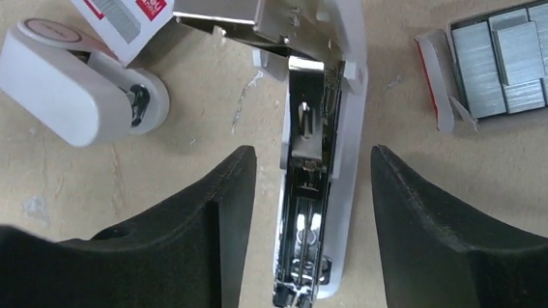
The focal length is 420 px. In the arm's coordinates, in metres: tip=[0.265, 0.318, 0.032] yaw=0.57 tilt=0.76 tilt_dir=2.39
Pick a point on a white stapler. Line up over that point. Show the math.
White stapler: at (100, 100)
Spot straight below the gripper: (312, 155)
Gap right in the image: about -0.072 m
Gap up in the image: about 0.020 m
Image right, in the arm's axes = (cos(yaw), sin(yaw)) = (cos(0.57), sin(0.57)) = (0.842, 0.540)
Image up, in the arm's axes = (-sin(yaw), cos(yaw)) = (-0.540, 0.842)
Move = gap right * image right + gap up * image up = -0.072 * (0.842, 0.540) + 0.020 * (-0.540, 0.842) = (-0.071, -0.022) m
Target = tip + move = (0.265, 0.318) + (-0.071, -0.022) = (0.194, 0.296) m
Length of the move = sqrt((-0.071)^2 + (-0.022)^2) = 0.074 m
Lined up before moving (within 0.02 m)? 0.074 >= 0.02, so no
